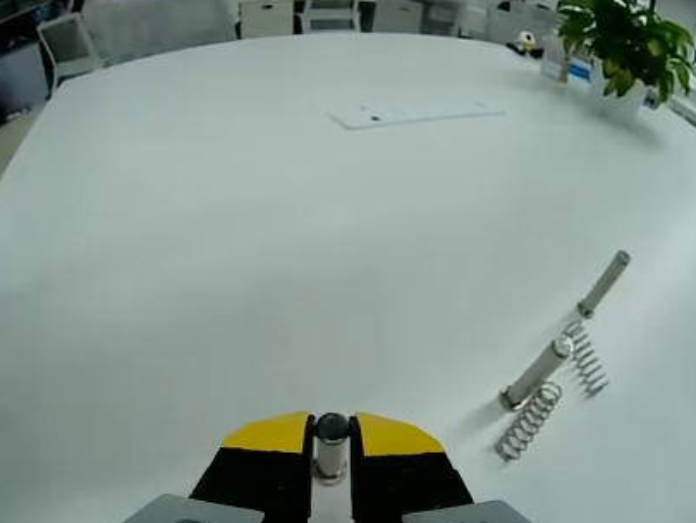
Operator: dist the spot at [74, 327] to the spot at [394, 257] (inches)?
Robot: 9.1 in
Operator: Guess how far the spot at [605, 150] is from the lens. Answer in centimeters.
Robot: 48.3 cm
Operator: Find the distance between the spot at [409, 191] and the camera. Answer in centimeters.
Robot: 32.1 cm
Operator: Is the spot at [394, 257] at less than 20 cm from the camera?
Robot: No
